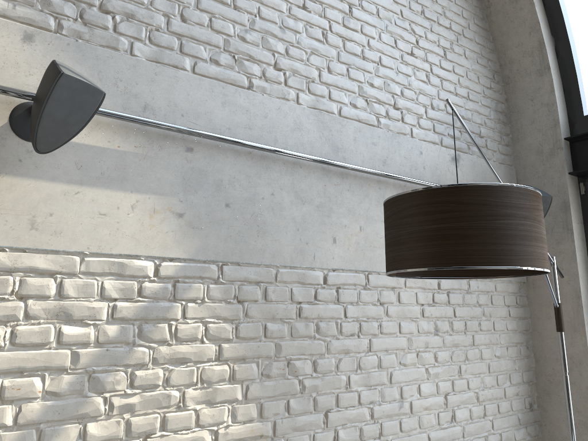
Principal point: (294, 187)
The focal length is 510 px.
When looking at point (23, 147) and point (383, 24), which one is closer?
point (23, 147)

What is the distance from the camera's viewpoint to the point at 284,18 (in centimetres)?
253

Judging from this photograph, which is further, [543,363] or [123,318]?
[543,363]

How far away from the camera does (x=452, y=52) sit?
3.36 metres

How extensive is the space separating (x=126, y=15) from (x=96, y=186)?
2.33ft

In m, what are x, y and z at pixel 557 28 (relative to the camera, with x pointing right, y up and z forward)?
(1.80, 1.08, 3.46)

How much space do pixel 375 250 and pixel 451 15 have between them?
1.81 meters

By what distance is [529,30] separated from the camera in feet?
11.5

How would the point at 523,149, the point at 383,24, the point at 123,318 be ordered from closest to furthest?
the point at 123,318 → the point at 383,24 → the point at 523,149

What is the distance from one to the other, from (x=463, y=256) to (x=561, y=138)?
7.13 feet

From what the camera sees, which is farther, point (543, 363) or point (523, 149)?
point (523, 149)

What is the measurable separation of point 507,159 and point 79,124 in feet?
9.41

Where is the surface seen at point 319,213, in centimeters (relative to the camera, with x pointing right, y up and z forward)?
(12, -12, 242)

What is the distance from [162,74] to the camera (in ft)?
6.78

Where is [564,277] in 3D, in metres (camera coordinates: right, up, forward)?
(1.69, -0.56, 3.17)

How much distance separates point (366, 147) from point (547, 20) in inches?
72.7

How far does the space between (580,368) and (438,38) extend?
2.19 meters

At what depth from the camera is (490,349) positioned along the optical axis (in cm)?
299

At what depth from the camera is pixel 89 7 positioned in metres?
1.95

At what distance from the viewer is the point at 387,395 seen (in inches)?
96.6

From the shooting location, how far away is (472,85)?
3.41 metres

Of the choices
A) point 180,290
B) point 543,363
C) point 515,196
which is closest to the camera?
point 515,196

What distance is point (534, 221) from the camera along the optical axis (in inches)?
65.1
